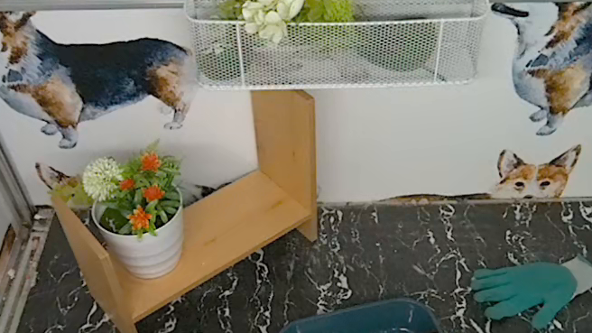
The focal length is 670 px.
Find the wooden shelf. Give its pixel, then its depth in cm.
(234, 218), 116.2 cm
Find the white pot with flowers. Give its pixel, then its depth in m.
(136, 202), 0.944 m
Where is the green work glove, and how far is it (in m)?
(548, 290), 1.101 m
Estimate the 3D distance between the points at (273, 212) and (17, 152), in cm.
45.6
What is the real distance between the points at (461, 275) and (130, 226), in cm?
54.7
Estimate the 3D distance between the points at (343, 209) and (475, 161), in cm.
25.4
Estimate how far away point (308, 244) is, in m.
1.189
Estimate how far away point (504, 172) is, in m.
1.246
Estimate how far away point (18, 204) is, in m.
1.228
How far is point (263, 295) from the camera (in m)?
1.118
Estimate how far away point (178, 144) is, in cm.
116.9
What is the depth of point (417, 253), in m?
1.178
